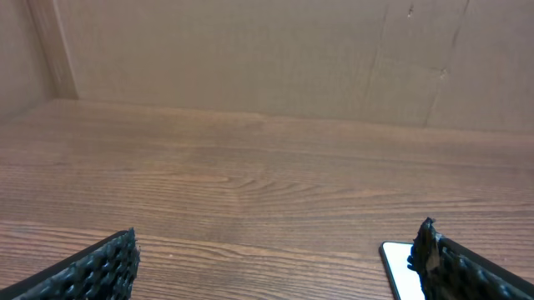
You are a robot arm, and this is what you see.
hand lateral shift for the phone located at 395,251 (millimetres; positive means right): +141
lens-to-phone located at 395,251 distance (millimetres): 294
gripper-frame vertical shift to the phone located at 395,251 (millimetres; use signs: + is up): -156
